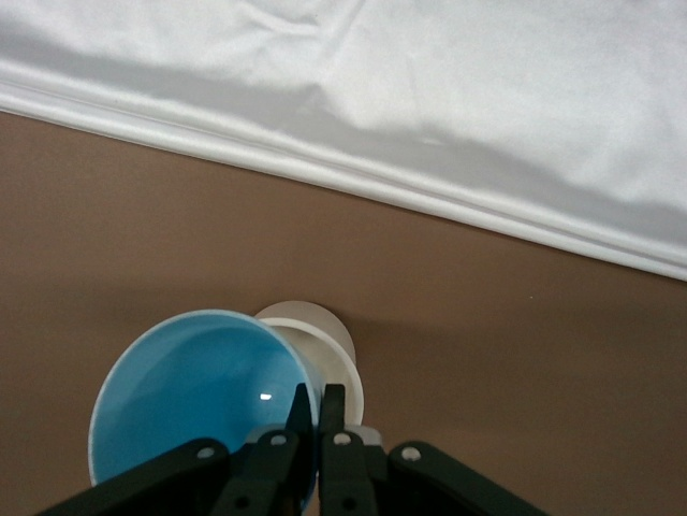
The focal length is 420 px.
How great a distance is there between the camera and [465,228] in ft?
0.977

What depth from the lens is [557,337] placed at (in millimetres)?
302

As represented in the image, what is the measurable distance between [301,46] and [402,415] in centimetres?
27.5

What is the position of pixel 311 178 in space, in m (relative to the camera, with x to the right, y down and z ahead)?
(-0.025, -0.059, 0.293)

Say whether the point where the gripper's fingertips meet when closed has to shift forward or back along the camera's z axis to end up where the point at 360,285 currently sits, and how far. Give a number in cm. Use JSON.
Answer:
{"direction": "forward", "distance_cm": 13.8}

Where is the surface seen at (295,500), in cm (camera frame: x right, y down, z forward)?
(-1.4, 6.4, 11.1)

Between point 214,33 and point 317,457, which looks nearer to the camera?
point 317,457

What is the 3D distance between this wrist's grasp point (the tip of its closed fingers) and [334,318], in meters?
0.130

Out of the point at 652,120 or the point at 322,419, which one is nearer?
the point at 322,419

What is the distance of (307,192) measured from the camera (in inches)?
11.75

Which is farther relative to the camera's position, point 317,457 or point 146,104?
point 146,104

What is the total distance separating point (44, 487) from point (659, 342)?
0.475 meters

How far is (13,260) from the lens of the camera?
12.02 inches

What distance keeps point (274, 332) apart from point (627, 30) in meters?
0.318

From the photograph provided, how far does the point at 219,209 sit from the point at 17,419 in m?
0.224

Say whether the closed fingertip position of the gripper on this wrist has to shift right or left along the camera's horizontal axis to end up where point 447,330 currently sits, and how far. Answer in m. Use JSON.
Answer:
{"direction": "right", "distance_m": 0.083}

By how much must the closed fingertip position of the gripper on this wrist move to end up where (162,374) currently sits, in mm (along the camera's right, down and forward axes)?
(-64, -17, 3)

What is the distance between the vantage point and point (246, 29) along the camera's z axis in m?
0.290

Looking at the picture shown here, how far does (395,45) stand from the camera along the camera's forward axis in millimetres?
288

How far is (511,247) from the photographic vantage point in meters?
0.298

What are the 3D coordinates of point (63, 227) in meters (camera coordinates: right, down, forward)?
(-0.208, -0.026, 0.303)

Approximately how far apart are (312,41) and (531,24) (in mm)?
152

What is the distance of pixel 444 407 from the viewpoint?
1.010ft

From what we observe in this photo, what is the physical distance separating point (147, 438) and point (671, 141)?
0.364 meters

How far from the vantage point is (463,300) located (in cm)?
30.1
